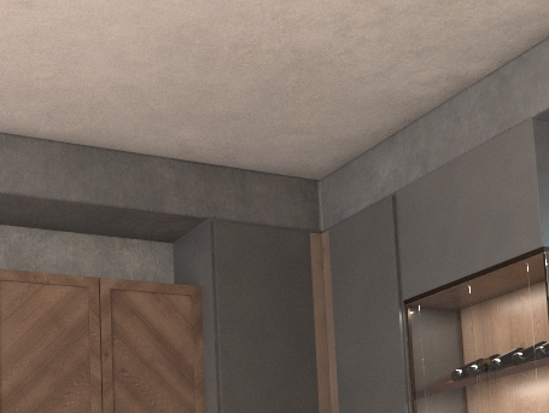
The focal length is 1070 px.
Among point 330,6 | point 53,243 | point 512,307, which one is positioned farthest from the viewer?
point 53,243

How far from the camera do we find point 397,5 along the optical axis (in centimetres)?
431

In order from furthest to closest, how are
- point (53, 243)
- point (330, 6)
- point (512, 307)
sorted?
point (53, 243)
point (512, 307)
point (330, 6)

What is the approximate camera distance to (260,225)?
19.2 ft

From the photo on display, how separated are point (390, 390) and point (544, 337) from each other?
42.6 inches

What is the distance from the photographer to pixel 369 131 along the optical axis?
5.48 metres

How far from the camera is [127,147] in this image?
18.2 ft

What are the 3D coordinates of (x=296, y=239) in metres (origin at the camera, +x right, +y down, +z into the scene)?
(0.12, 0.18, 5.91)

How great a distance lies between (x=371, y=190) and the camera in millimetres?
5649

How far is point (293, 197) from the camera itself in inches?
237

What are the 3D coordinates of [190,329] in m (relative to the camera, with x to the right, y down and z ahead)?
(-0.45, 0.64, 5.61)

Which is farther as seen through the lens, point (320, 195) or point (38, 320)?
point (320, 195)

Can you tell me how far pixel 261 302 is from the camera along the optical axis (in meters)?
5.68

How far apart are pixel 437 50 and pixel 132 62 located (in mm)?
1286

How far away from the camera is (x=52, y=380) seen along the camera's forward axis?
17.0 feet

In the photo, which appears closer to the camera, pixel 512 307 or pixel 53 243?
pixel 512 307

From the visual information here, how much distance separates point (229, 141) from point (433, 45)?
132 centimetres

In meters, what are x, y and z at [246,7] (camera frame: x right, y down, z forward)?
(-0.10, -0.74, 4.27)

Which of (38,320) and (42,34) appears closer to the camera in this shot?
(42,34)

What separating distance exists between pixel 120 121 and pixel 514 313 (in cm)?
207

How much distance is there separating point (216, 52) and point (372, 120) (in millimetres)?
1054

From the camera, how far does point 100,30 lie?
4397 millimetres

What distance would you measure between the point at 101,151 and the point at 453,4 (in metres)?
2.04
